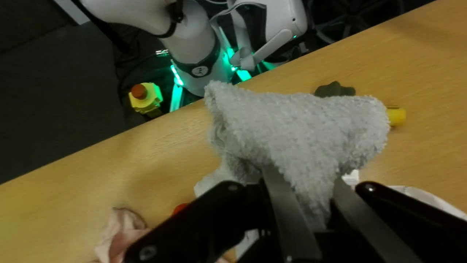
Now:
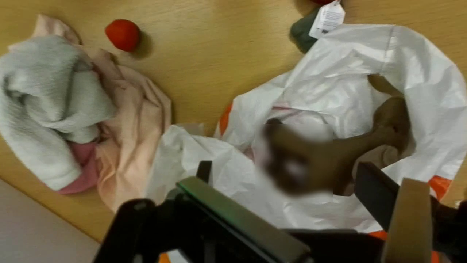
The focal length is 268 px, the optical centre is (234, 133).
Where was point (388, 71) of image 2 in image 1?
hidden
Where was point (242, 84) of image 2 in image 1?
hidden
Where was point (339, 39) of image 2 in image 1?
hidden
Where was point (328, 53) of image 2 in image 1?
hidden
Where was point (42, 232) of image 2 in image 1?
out of view
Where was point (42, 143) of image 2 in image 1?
out of view
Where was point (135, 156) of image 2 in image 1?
out of view
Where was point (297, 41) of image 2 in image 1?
hidden
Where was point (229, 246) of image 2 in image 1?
on the gripper
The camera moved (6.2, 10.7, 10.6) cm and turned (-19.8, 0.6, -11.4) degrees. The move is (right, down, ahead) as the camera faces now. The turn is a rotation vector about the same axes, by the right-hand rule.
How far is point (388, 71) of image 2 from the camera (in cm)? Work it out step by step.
Match in image 1: hidden, so can't triangulate
Estimated depth ~ 33.9 cm
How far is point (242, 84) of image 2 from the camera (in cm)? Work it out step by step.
Match in image 1: hidden, so can't triangulate
Estimated depth ~ 41.2 cm
